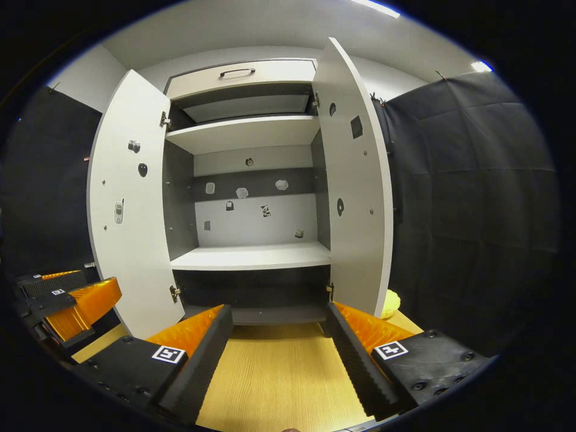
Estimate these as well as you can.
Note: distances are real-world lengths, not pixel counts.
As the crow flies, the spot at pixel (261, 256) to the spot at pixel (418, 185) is 0.966 m.
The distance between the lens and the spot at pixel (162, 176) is 0.454 m.
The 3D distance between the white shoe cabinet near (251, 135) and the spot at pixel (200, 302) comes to 0.681 m.
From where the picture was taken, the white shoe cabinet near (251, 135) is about 0.569 m away.
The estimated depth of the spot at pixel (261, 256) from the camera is 0.556 m.
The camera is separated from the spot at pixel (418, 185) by 0.911 m.
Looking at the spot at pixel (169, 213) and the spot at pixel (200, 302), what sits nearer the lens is the spot at pixel (169, 213).
